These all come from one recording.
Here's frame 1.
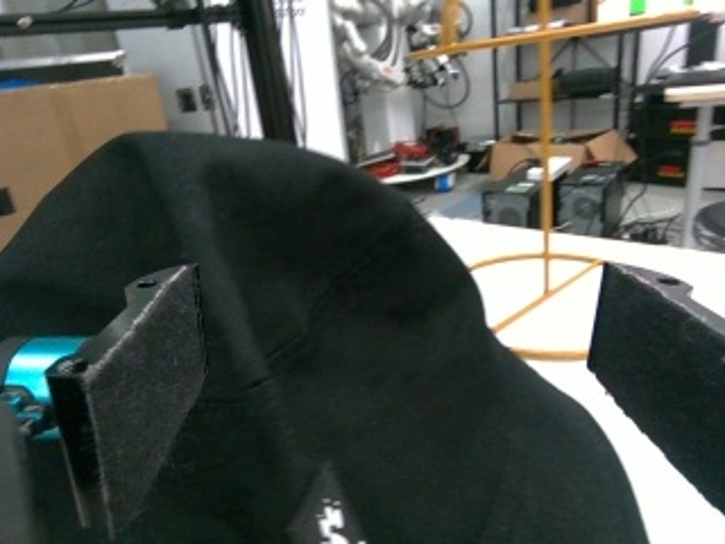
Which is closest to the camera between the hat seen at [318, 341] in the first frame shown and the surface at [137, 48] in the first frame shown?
the hat seen at [318, 341] in the first frame shown
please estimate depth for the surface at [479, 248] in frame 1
approximately 0.469 m
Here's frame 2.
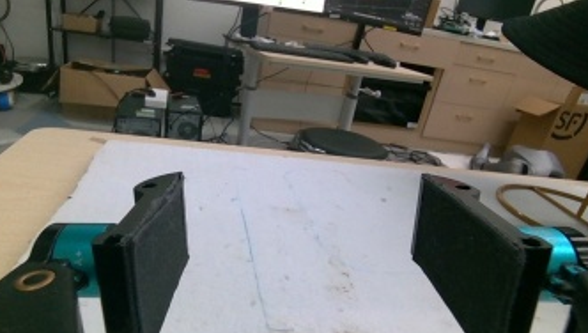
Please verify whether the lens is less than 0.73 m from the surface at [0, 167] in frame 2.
yes
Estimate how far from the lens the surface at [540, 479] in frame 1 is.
approximately 0.177 m
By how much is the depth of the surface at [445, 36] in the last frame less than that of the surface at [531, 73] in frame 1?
0.462 m
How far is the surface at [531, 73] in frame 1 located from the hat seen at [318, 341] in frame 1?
approximately 3.463 m
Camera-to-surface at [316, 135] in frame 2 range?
approximately 1.366 m
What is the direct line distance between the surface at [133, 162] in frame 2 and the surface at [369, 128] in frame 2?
approximately 2.665 m
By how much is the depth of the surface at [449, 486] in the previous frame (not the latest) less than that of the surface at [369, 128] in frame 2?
2.760 m
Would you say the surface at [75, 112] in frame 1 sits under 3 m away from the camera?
yes
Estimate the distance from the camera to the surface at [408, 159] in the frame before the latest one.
approximately 3.093 m
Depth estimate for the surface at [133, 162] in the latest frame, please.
approximately 0.369 m
